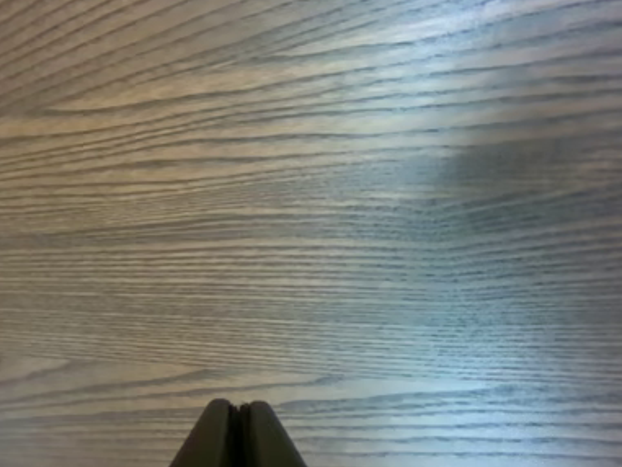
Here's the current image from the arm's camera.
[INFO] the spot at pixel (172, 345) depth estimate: 30.7 cm
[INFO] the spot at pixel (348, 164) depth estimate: 24.2 cm
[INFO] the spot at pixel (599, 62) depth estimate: 20.4 cm
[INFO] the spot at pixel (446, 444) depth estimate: 27.3 cm
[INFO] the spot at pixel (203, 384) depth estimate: 30.9 cm
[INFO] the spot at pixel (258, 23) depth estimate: 23.4 cm
